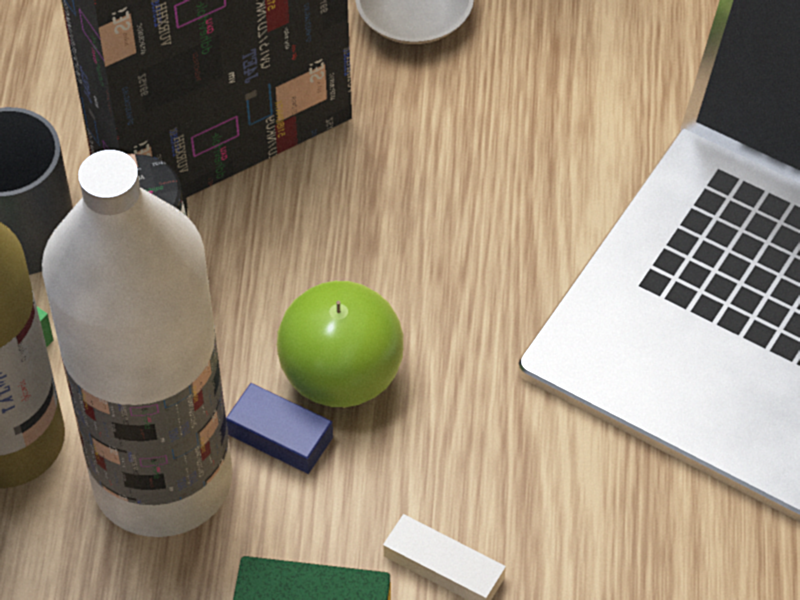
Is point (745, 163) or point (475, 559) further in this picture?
point (745, 163)

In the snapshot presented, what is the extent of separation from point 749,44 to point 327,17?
0.28 m

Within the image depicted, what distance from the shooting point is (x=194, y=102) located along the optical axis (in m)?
1.53

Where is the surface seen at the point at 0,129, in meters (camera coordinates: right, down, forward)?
(-0.259, -0.110, 1.549)

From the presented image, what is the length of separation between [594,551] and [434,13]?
1.430 ft

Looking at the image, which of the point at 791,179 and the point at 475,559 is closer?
the point at 475,559

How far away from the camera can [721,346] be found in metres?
1.52

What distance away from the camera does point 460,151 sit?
1.62 meters

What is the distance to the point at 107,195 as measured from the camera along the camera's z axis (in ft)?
4.00

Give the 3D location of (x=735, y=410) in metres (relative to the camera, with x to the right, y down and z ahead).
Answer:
(0.210, 0.069, 1.495)

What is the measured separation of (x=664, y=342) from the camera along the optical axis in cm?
152.4

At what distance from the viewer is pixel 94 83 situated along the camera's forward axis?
1503 mm

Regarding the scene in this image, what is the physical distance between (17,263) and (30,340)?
6.2 centimetres

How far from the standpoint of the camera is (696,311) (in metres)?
1.54

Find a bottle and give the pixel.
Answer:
[139,352]

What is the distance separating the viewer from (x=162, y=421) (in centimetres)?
135.3

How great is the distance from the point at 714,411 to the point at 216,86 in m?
0.38
